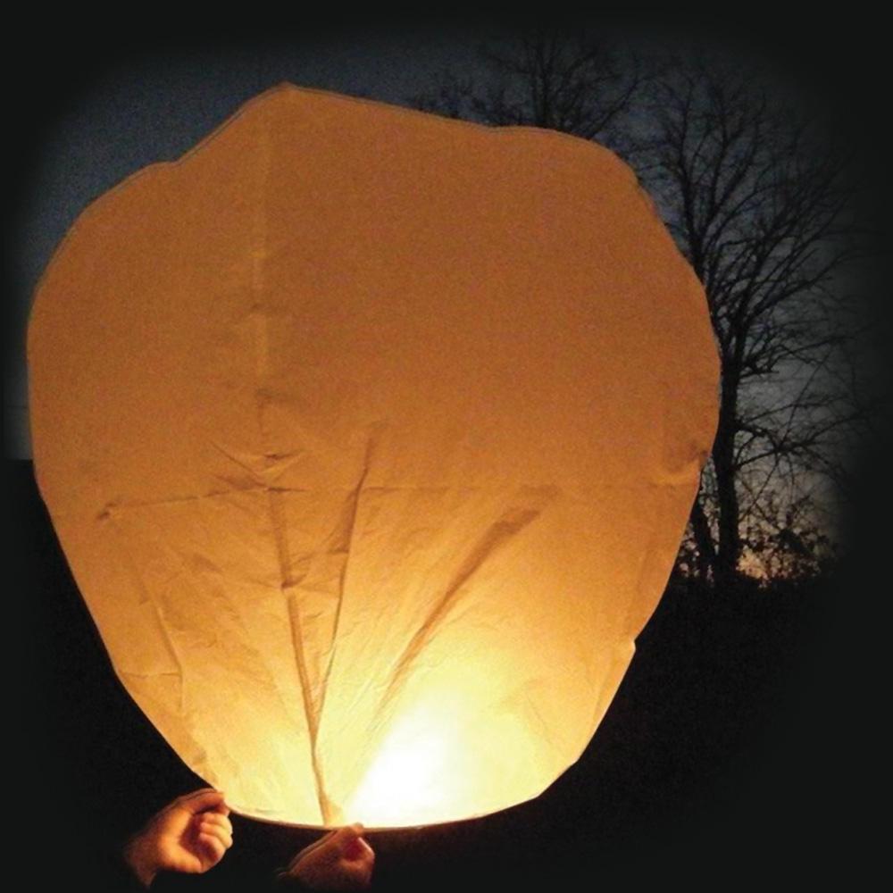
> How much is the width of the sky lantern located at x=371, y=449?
Approx. 76 cm
